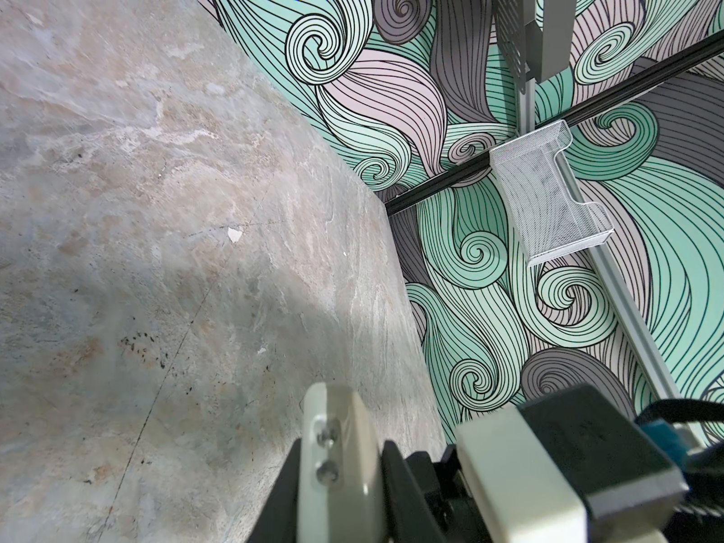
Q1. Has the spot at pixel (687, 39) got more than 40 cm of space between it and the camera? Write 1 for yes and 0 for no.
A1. 1

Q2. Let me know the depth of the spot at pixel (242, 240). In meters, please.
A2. 0.310 m

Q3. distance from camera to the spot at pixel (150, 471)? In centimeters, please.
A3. 17.1 cm

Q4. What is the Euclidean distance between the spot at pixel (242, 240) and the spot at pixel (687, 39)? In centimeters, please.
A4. 94.5 cm

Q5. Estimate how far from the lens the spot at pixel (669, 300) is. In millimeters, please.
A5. 637 mm

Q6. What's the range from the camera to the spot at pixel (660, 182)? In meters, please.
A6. 0.683 m

